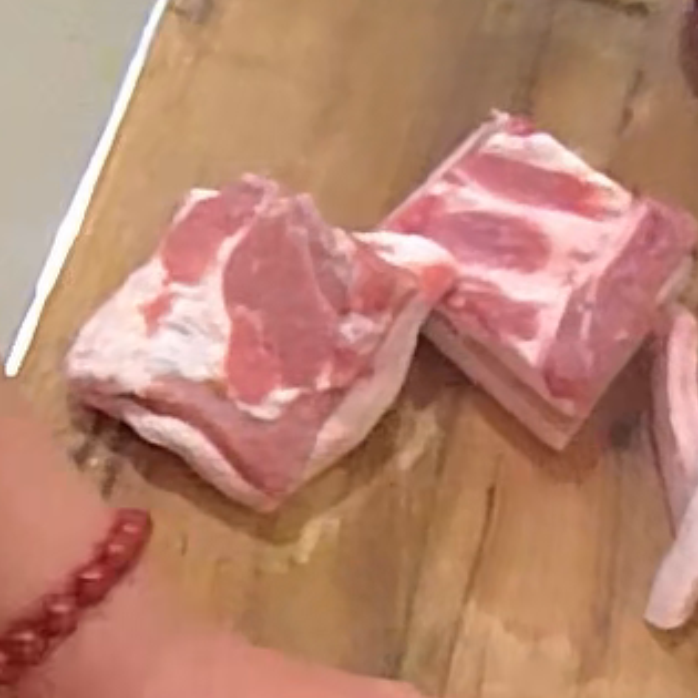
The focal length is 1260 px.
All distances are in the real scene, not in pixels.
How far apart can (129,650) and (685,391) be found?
0.267 meters

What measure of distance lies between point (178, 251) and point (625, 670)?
25.2 cm

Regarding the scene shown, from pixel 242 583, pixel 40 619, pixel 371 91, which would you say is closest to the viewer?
pixel 40 619

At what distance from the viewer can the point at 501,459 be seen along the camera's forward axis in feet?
1.753

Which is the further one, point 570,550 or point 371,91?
point 371,91

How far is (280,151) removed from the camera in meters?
0.605

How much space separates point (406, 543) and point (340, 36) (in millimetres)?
260

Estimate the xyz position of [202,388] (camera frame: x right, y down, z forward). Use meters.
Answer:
(-0.059, 0.016, 0.508)

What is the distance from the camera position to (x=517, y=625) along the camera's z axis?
1.690 feet

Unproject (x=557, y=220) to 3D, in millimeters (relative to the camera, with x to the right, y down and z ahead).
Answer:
(89, -55, 535)

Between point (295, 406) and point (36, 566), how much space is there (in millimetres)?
142

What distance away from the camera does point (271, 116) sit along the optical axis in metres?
0.609

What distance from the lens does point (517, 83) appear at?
2.050 ft

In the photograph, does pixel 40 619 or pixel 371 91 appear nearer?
pixel 40 619

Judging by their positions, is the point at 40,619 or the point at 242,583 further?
the point at 242,583

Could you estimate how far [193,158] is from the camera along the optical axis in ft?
1.969

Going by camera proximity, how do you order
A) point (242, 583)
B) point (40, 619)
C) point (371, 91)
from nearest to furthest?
point (40, 619), point (242, 583), point (371, 91)

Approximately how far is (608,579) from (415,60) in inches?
10.60

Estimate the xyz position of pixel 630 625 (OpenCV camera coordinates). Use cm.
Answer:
(11.4, 11.1, 51.5)

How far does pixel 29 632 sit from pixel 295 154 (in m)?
0.304

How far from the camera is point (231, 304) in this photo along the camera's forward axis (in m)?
0.518

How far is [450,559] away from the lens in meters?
0.520

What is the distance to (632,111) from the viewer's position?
612 millimetres
